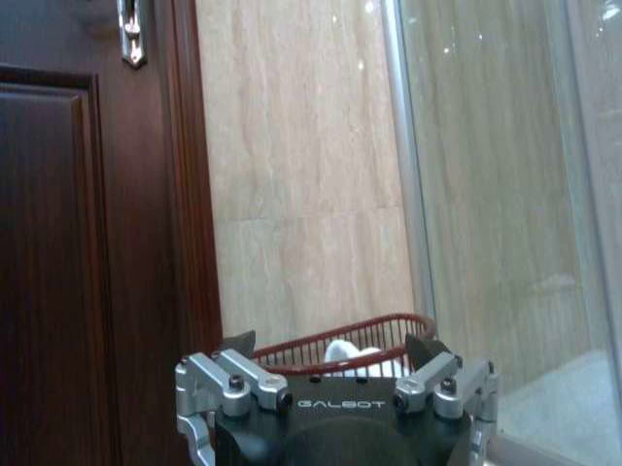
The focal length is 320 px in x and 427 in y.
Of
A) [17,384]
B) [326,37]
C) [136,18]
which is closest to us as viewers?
[17,384]

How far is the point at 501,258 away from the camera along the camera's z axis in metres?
0.639

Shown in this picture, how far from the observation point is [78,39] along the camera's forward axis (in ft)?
2.082

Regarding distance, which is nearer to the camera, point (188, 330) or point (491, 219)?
point (188, 330)

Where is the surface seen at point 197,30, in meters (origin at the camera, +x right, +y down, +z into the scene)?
(-0.235, -0.308, 0.625)

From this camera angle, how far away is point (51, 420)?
0.568 m

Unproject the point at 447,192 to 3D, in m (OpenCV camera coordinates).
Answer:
(0.312, -0.078, 0.748)

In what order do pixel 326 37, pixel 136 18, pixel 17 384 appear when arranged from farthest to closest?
1. pixel 326 37
2. pixel 136 18
3. pixel 17 384

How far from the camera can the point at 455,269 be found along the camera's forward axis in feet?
2.423

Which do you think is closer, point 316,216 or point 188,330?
point 188,330

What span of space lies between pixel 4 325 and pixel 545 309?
96.3 centimetres

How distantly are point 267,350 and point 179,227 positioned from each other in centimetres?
24.4

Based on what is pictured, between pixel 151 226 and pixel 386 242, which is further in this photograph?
pixel 386 242

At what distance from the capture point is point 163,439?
25.03 inches

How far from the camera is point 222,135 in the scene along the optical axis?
0.643m

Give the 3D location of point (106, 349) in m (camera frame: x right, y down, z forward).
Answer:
(-0.408, 0.164, 0.611)

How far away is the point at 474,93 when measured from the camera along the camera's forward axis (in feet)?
2.218

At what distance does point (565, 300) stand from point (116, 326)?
83.0 cm

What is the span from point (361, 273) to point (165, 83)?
51.5 centimetres

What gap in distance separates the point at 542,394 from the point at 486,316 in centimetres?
14.1

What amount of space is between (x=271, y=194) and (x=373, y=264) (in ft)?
0.912

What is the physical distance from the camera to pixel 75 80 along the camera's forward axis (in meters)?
0.627

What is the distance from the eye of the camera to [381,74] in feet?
2.755
